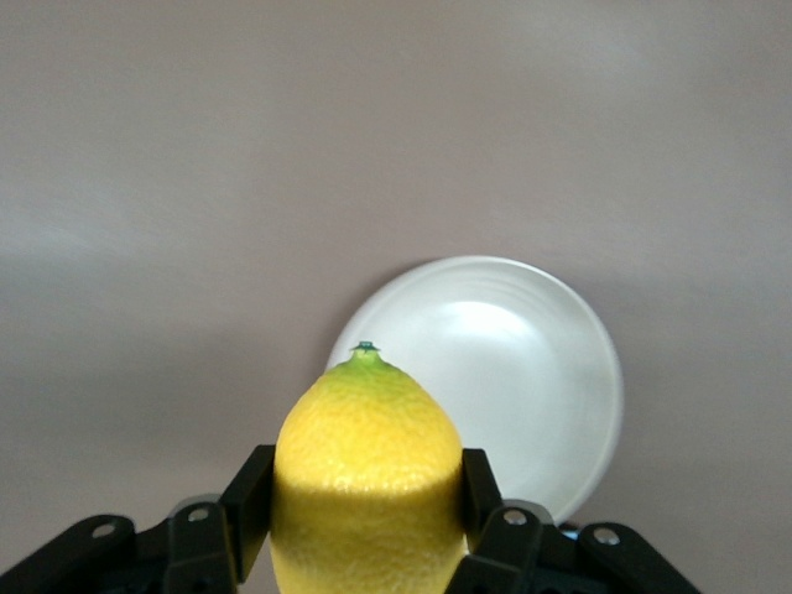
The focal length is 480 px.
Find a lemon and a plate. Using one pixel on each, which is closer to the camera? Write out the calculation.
Lemon: at (365, 478), depth ≈ 12.8 cm
Plate: at (520, 370), depth ≈ 32.6 cm
Comparison: 12.8 < 32.6
Closer: lemon
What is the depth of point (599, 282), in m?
0.342
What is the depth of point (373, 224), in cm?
31.7
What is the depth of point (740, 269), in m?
0.357
